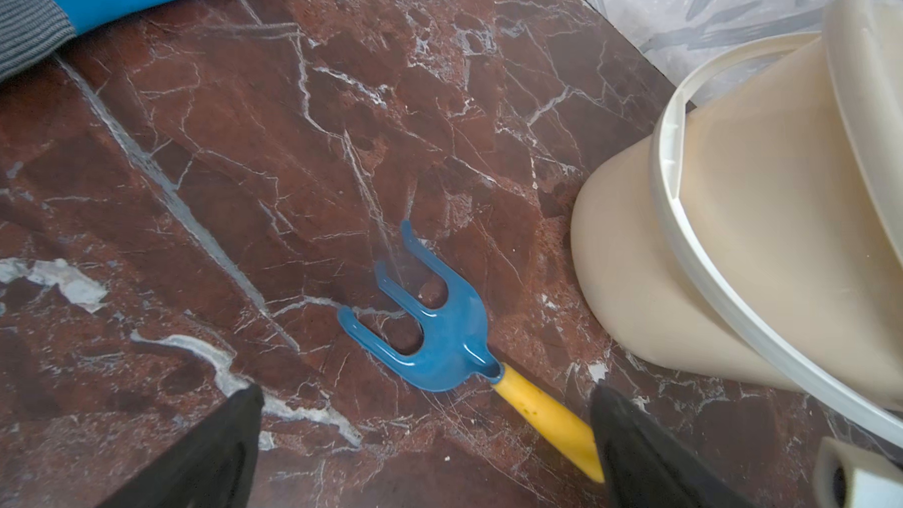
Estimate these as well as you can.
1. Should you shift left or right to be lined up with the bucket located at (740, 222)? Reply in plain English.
With the gripper as reference, the bucket located at (740, 222) sits to the right.
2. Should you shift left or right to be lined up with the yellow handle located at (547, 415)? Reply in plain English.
With the gripper as reference, the yellow handle located at (547, 415) sits to the right.
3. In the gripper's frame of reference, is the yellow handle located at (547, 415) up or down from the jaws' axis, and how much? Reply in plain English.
The up/down offset of the yellow handle located at (547, 415) from the tool axis, in the tool frame, is 12.7 centimetres down.
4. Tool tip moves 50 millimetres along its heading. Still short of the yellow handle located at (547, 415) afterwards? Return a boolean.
True
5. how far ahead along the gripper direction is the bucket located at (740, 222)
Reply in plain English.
To be level with the bucket located at (740, 222), the gripper must still advance 8.6 centimetres.
